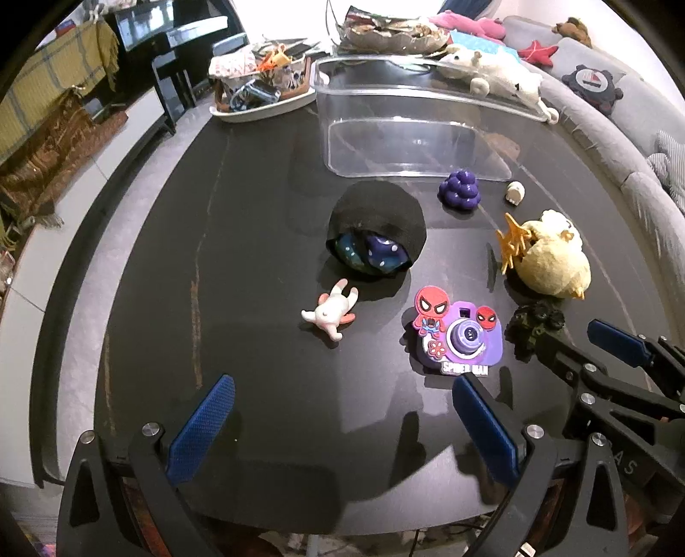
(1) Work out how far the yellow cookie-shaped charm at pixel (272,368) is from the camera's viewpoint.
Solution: I can't answer that: there isn't a yellow cookie-shaped charm in the photo.
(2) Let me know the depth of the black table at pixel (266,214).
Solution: That's 0.238 meters.
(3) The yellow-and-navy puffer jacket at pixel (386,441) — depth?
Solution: I don't see the yellow-and-navy puffer jacket anywhere in the frame.
